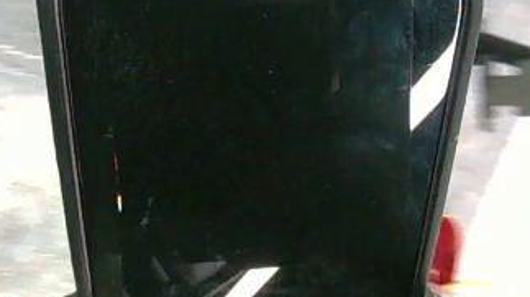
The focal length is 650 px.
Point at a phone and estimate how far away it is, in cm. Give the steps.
Position in the image: (256, 184)
Edge pixels: (68, 214), (440, 214)
Size in the image = 440 - 68 = 372 px
True size ≈ 7.4 cm
Distance = focal length * true size / size in the image = 650 * 7.4 / 372 = 12.9 cm
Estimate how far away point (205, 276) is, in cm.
13.4
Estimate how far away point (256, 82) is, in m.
0.117
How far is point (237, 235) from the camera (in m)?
0.130
